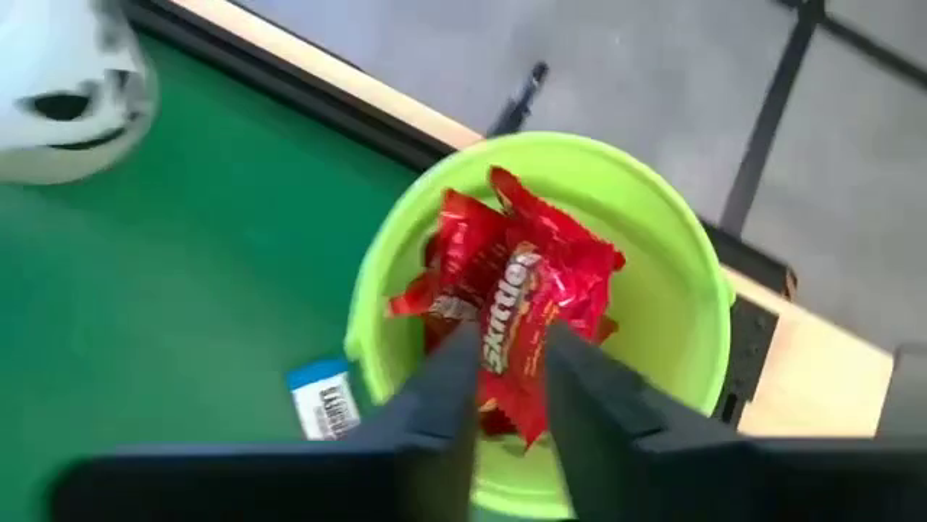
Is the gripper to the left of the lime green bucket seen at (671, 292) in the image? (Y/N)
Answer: Y.
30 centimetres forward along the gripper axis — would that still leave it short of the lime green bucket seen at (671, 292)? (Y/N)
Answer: N.
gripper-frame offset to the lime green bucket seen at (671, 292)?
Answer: 8.6 centimetres right; 3.8 centimetres down; 11.3 centimetres forward.
